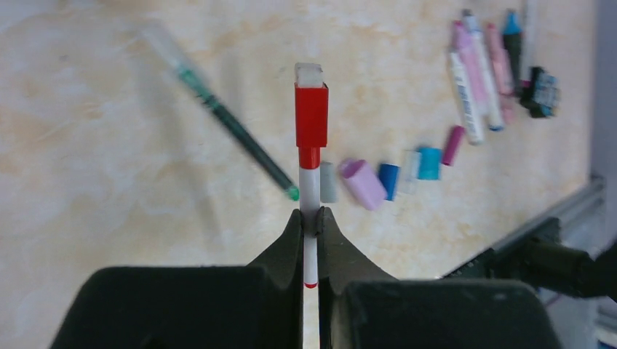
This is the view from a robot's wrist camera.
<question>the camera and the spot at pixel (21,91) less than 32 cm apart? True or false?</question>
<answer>True</answer>
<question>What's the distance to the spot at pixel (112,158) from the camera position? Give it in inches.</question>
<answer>6.8 in</answer>
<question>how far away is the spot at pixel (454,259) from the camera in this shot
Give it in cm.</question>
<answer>35.9 cm</answer>
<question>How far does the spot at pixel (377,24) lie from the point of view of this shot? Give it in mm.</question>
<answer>263 mm</answer>
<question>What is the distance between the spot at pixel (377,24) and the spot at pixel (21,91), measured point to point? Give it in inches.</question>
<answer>9.5 in</answer>
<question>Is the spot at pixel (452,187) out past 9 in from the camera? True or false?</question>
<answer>True</answer>
